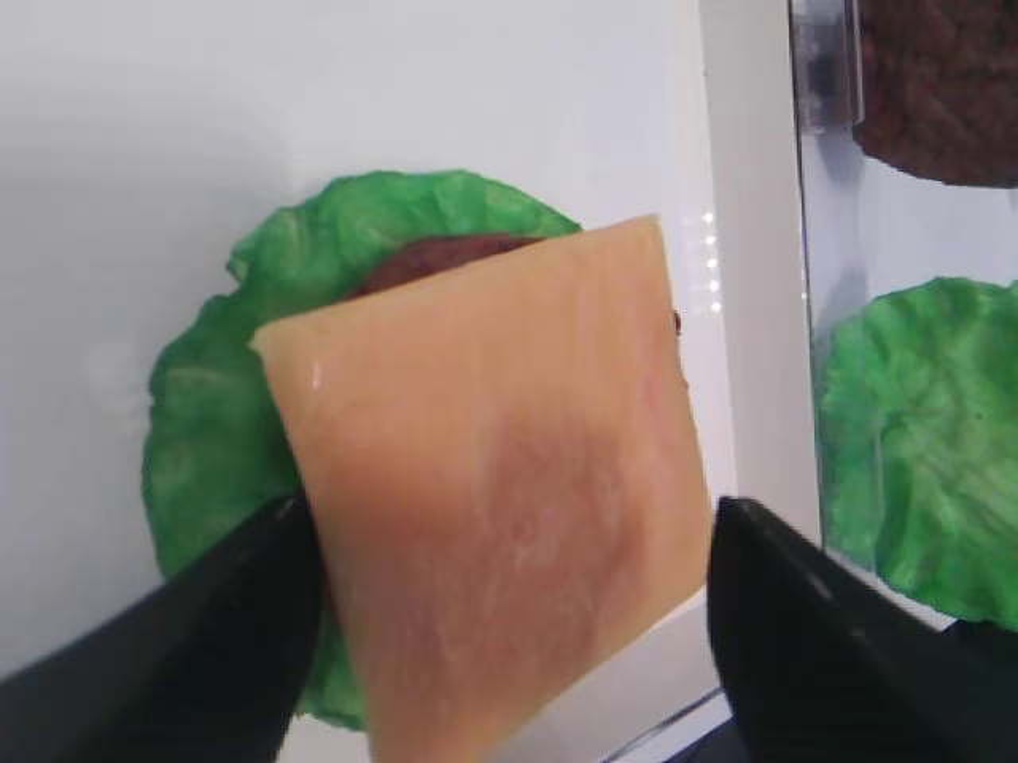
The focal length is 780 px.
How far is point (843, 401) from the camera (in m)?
0.268
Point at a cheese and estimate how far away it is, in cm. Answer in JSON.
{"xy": [495, 526], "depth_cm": 13.7}
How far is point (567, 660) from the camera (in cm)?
14.6
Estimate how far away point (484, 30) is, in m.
0.190
